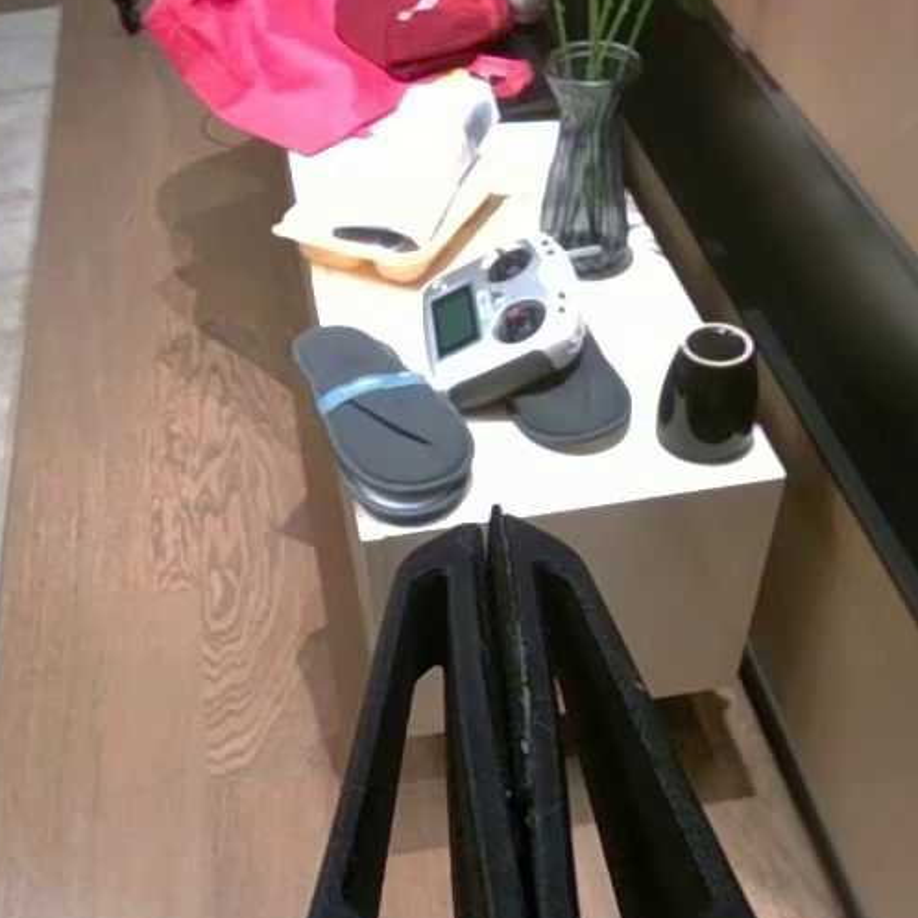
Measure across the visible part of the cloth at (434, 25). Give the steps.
Actual size ~ 22.5 cm
Endpoints: (334, 4), (495, 38)
Size in pixels = sqrt((495 - 334)**2 + (38 - 4)**2) = 165 px
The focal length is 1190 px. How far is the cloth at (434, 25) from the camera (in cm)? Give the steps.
Distance from the camera = focal length * actual size / size in pixels = 1190 * 22.5 / 165 = 162.3 cm
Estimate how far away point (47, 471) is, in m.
1.716
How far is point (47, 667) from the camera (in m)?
1.467
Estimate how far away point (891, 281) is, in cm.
95.7
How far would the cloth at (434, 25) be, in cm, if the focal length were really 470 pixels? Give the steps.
Distance from the camera = focal length * actual size / size in pixels = 470 * 22.5 / 165 = 64.1 cm
